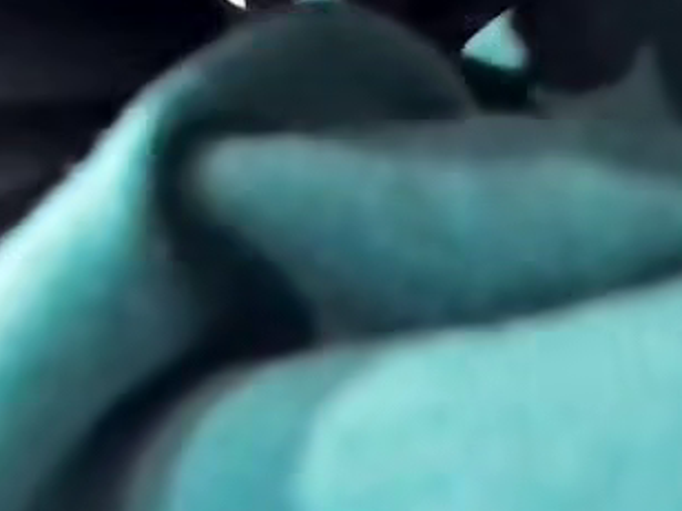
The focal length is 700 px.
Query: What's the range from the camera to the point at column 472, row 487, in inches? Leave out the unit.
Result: 1.6
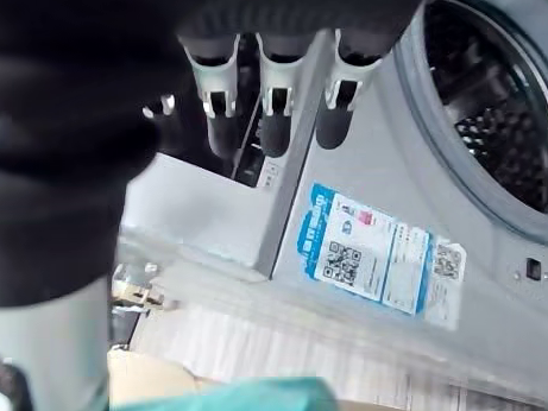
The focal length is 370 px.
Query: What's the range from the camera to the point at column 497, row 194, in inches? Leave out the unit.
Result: 13.1
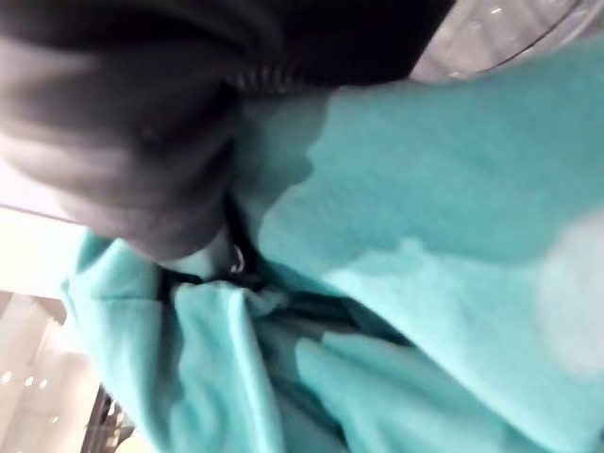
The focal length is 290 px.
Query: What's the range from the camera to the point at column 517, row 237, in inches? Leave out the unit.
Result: 2.6
